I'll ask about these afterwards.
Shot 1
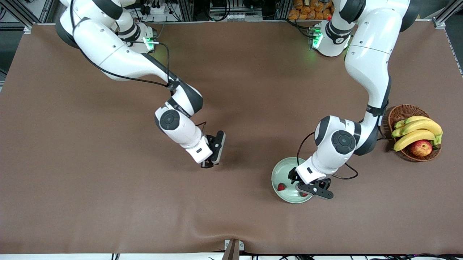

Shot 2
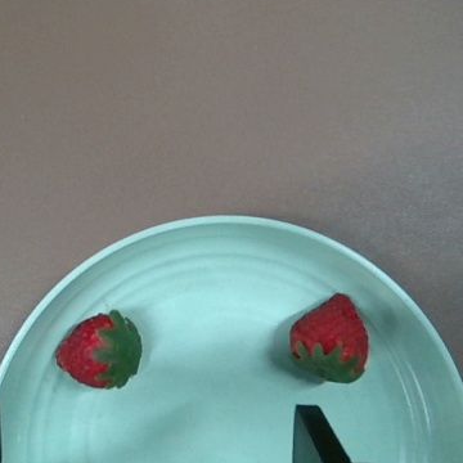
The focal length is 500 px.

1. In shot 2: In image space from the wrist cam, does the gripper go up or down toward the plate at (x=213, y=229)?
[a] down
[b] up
b
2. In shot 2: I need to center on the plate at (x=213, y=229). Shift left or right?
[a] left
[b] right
b
